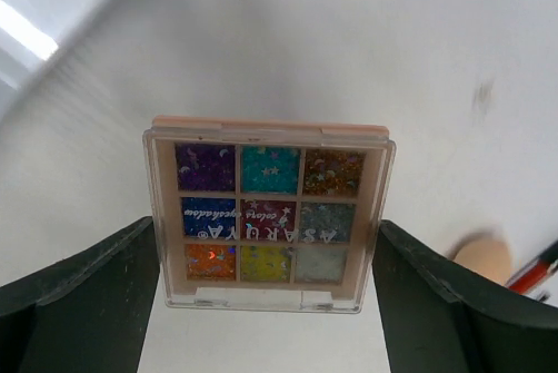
From the image, the width of the nine-pan glitter eyeshadow palette is estimated at 7 cm.
Looking through the camera, the nine-pan glitter eyeshadow palette is about 13 cm away.
